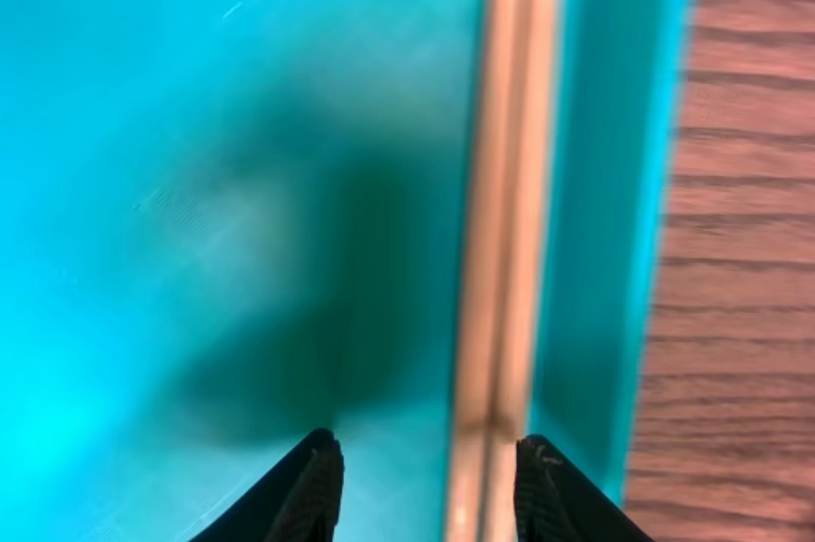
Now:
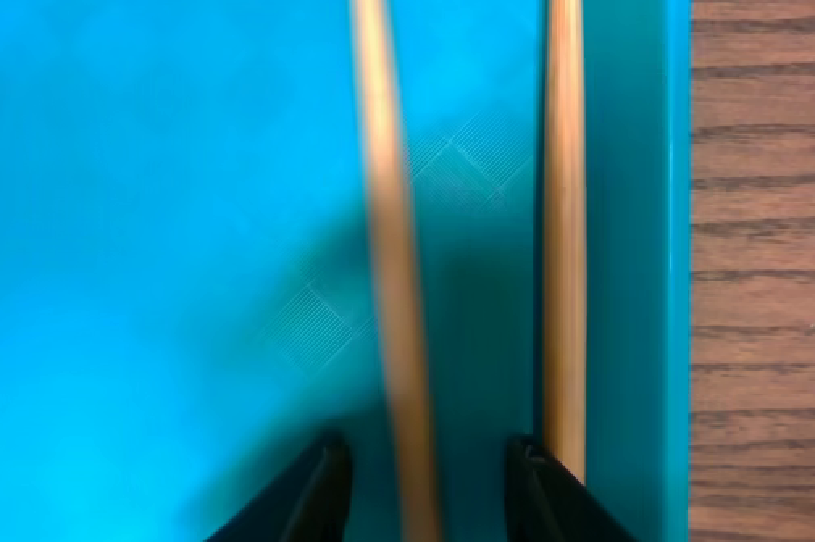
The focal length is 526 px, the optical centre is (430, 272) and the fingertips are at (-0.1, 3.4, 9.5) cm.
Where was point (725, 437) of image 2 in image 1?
[652, 396]
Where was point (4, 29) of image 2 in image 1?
out of view
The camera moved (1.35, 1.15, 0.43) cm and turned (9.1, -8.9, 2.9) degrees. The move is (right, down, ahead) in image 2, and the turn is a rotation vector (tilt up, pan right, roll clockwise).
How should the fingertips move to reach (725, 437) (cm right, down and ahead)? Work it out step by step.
Same point in image 1: (652, 396)
Lens distortion: small
With the camera's turn undone = (652, 396) rotated by (-9.1, 8.9, -2.9) degrees = (781, 488)
Parallax in x = 781 − 725 = 56 px
Pixels from centre = 781 − 430 = 351 px
Depth = (focal length × move right − pixels from centre × move ahead) ÷ parallax = (526 × 1.35 − 351 × 0.43) ÷ 56 = (710.1 − 150.93) ÷ 56 = 559.17 ÷ 56 = 10.0 cm
Right of the camera = (x − centre x) × depth ÷ focal length = (725 − 430) × 10.0 ÷ 526 = 5.6 cm
Down from the camera = (y − centre y) × depth ÷ focal length = (437 − 272) × 10.0 ÷ 526 = 3.1 cm
From the fingertips = (right, down, depth) − fingertips = (5.6, 3.1, 10.0) − (-0.1, 3.4, 9.5) = (5.7, -0.3, 0.5) cm
Would closing now pinch that exact spot? no
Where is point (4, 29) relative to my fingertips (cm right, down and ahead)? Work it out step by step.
Same point in image 1: out of view, so can't triangulate
Depth ≈ 9.9 cm
Right of the camera = (x − centre x) × depth ÷ focal length = (4 − 430) × 9.9 ÷ 526 = -8.0 cm
Down from the camera = (y − centre y) × depth ÷ focal length = (29 − 272) × 9.9 ÷ 526 = -4.6 cm
From the fingertips = (right, down, depth) − fingertips = (-8.0, -4.6, 9.9) − (-0.1, 3.4, 9.5) = (-7.9, -8.0, 0.4) cm
Would closing now pinch that exact spot? no
